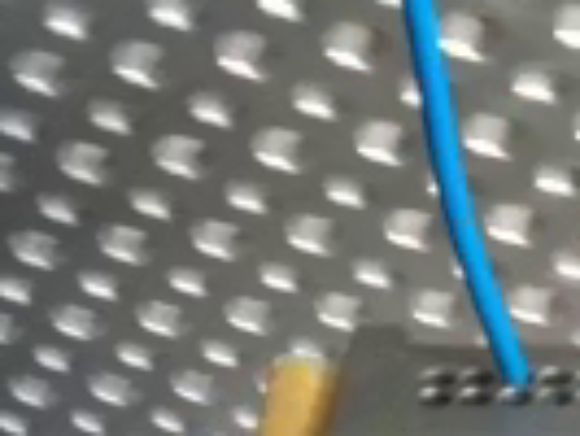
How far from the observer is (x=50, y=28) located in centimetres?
24.0

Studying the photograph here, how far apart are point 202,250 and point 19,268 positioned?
0.138 ft

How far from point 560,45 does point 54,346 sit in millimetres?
140

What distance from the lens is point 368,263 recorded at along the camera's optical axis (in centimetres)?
25.4

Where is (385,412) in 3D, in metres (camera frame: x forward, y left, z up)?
(0.116, -0.008, -0.017)

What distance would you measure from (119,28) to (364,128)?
1.76 inches

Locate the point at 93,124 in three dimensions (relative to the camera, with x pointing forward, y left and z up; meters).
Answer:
(0.252, 0.035, 0.017)

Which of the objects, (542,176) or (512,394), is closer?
(512,394)

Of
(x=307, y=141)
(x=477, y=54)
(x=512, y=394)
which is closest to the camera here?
(x=512, y=394)

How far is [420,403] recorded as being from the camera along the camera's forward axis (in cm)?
11.6

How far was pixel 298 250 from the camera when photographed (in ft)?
0.838

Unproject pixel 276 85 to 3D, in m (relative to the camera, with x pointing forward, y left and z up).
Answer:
(0.232, 0.002, 0.023)

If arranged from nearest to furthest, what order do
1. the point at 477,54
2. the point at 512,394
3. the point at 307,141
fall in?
the point at 512,394 < the point at 477,54 < the point at 307,141

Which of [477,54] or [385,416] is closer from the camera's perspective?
[385,416]

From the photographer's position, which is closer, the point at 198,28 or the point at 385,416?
the point at 385,416

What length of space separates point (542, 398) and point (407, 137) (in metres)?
0.120

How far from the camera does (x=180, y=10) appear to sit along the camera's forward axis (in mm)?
231

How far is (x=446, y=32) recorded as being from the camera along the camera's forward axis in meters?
0.215

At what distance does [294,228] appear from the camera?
0.830 feet

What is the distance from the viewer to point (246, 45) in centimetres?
23.1

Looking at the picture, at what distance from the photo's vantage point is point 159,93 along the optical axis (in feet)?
0.793

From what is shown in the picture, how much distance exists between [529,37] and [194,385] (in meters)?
0.122

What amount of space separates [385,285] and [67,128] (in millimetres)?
65
